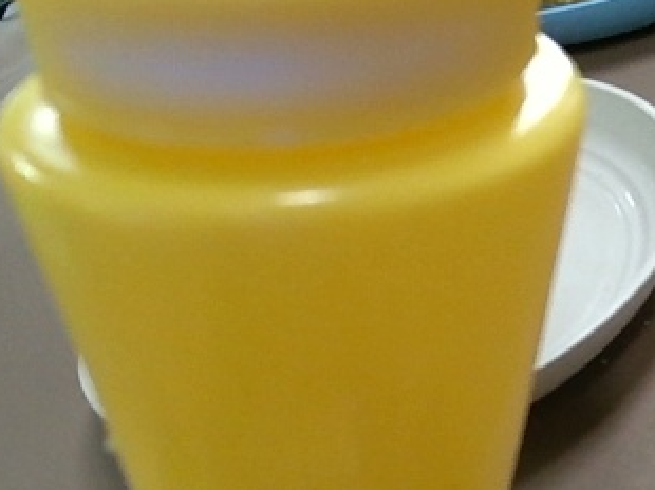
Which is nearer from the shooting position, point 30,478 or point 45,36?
point 45,36

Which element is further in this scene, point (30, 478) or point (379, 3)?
point (30, 478)

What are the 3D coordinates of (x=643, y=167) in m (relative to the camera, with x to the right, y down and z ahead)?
(0.100, -0.025, 0.250)

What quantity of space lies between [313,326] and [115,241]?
0.014m

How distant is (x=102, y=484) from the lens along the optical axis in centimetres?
24.9

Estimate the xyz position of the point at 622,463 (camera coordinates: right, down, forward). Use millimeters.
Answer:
(68, 51, 180)

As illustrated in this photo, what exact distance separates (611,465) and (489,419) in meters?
0.131

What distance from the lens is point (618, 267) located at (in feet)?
0.729

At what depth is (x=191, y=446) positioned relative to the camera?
0.062m

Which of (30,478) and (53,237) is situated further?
(30,478)

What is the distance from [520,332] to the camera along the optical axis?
0.064 metres

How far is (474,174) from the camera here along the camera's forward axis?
0.057 metres

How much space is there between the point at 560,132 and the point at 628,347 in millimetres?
165

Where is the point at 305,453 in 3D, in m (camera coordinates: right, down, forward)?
(-0.002, 0.016, 0.061)

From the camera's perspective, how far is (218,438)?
0.201 feet

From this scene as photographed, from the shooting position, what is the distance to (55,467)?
0.265 meters

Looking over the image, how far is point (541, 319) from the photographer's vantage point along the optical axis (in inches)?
2.66

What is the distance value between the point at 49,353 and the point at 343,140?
297 mm

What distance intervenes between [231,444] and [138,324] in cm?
1.1

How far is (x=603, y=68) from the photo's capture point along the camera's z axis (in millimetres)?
358

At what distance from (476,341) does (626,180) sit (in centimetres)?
21.1
